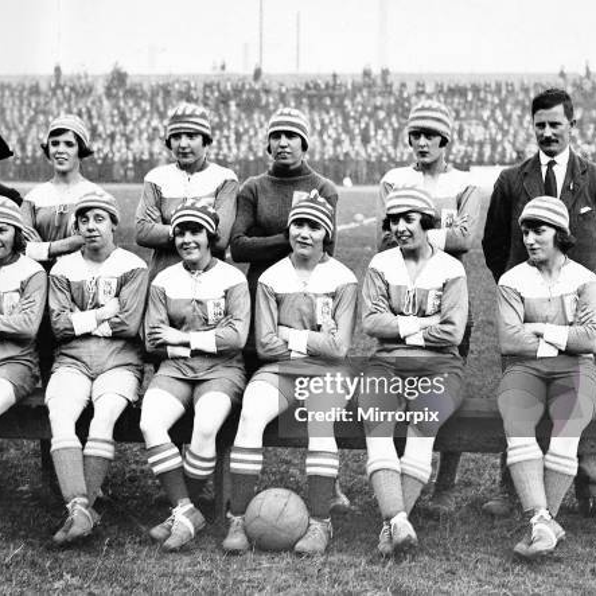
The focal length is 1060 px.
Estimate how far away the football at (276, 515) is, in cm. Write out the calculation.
Opposite edges: (244, 521), (308, 521)
Physical size ≈ 30.5 cm
Size in pixels = 308 − 244 = 64 px
Distance = focal length × physical size ÷ size in pixels = 1060 × 30.5 ÷ 64 = 505.2 cm
